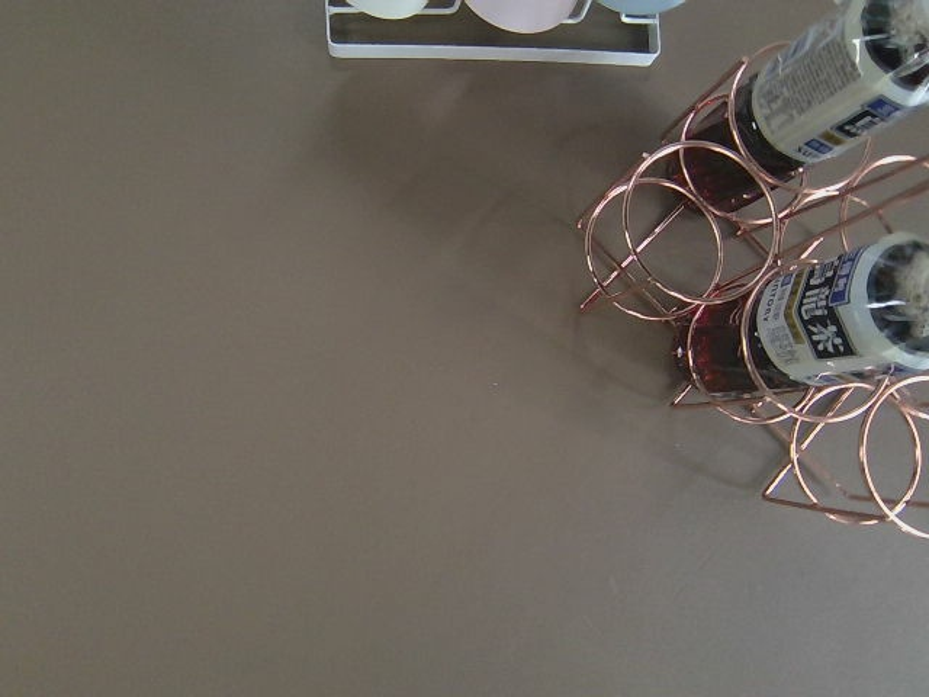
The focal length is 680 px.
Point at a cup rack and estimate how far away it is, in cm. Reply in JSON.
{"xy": [604, 37], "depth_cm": 45.5}
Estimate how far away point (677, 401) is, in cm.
43.8
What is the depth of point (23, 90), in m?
0.413
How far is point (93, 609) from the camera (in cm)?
38.5
